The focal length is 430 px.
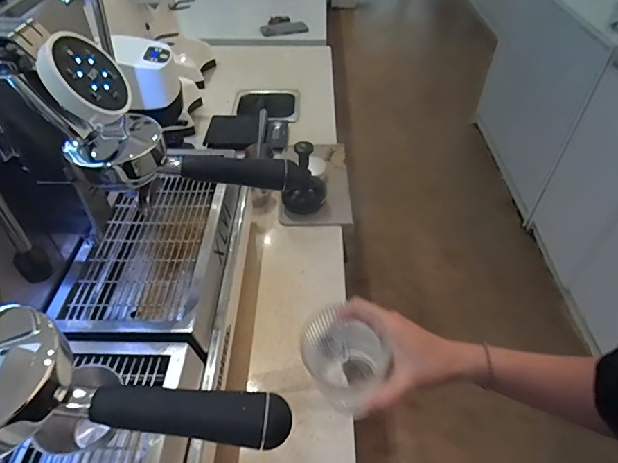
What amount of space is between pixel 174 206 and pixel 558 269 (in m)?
1.47

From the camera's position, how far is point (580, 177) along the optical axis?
135.9 cm

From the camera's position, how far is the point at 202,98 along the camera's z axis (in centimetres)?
111.5

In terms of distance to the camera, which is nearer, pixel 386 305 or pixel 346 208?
pixel 346 208

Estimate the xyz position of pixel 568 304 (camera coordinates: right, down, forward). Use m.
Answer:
(0.951, 0.268, 1.563)

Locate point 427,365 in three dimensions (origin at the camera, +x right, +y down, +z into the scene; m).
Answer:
(0.104, 0.118, 0.374)

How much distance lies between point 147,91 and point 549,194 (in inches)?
53.61

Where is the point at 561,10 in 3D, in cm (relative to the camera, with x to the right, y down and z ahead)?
(81.6, -71.3, 137.8)

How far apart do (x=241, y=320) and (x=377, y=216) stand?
4.524ft

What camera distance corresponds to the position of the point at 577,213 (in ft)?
4.78

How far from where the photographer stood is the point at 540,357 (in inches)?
15.13

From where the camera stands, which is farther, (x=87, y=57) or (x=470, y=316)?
(x=470, y=316)

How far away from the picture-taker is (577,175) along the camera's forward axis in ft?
4.47

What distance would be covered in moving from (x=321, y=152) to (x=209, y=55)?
1.622 ft

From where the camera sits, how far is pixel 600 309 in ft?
5.00

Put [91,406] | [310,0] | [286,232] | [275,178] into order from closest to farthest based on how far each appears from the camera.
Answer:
[91,406] → [275,178] → [286,232] → [310,0]

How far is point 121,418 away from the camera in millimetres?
270

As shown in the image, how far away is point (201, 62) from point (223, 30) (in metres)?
0.91

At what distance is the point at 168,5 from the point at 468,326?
56.08 inches

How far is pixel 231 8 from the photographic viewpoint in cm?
186.0

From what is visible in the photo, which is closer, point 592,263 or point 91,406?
point 91,406

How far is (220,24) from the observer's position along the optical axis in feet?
6.41

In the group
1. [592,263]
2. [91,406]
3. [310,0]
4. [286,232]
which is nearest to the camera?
[91,406]
